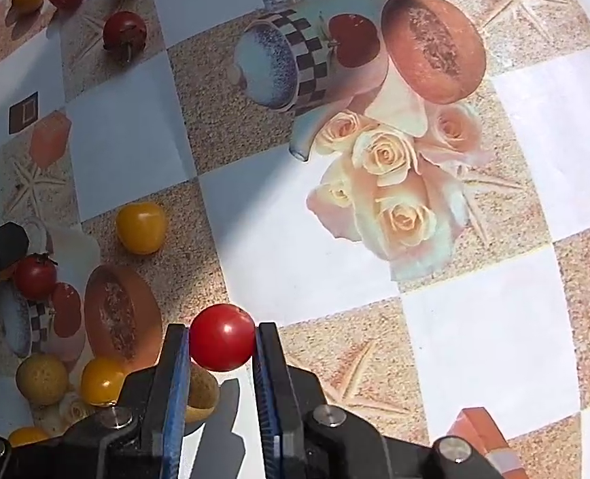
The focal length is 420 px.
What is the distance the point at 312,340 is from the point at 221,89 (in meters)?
0.108

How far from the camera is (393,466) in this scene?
0.070 meters

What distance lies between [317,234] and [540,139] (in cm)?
9.6

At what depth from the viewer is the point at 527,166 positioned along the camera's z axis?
13.9 cm

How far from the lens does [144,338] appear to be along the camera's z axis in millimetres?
164

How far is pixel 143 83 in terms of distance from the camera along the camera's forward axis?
0.574 ft

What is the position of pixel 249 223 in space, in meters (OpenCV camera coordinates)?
(-0.017, -0.006, 0.159)

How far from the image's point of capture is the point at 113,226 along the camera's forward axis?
172mm

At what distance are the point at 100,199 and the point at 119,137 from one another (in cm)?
3.0

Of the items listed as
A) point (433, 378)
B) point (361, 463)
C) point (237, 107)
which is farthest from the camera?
point (237, 107)

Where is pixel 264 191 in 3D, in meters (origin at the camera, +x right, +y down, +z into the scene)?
(-0.012, -0.018, 0.159)

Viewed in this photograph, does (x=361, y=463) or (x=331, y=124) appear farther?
(x=331, y=124)

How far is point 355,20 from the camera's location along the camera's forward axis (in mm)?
157

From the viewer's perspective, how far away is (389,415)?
0.465 feet

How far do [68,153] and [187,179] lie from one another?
7.0 cm

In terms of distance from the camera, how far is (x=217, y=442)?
154mm

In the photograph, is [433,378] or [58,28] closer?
[433,378]

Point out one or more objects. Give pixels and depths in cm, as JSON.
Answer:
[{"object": "red cherry tomato", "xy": [223, 336], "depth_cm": 10.9}]
